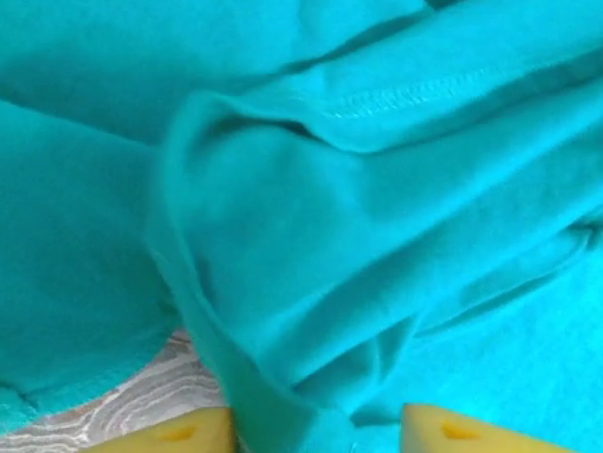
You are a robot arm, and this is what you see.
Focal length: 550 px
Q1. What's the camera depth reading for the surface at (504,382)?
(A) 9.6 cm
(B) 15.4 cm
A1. (B) 15.4 cm

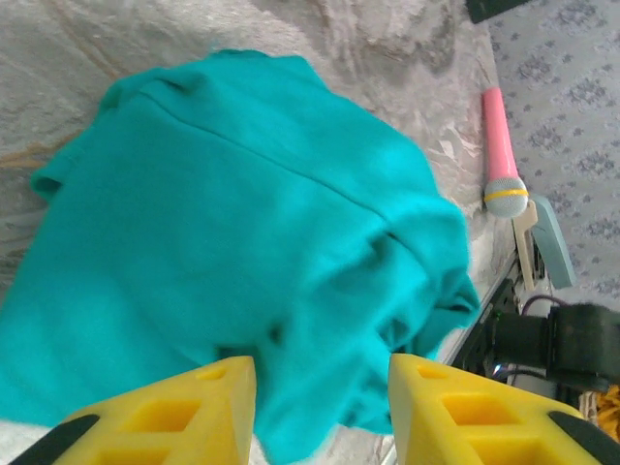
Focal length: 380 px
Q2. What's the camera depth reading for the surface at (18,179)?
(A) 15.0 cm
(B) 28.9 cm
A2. (A) 15.0 cm

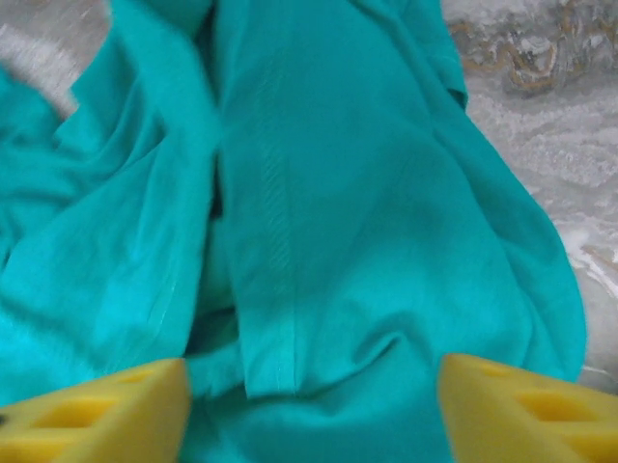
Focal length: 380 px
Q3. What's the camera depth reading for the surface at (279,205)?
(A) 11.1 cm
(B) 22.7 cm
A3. (A) 11.1 cm

